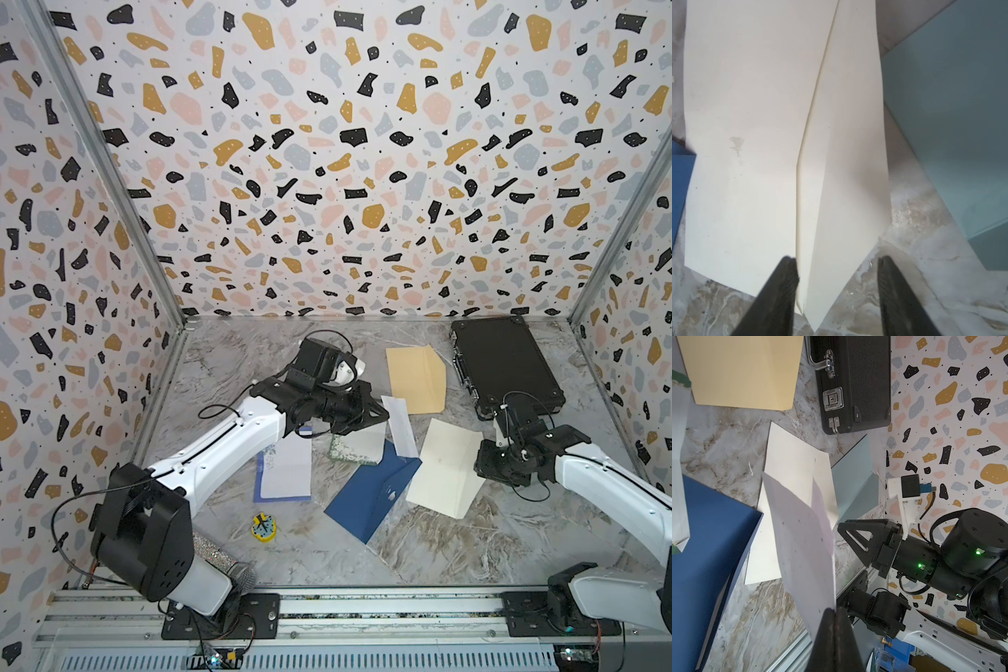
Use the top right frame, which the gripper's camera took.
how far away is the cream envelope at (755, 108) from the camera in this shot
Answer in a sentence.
It's roughly 156 millimetres from the lens.
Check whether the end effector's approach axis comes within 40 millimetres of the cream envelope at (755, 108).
no
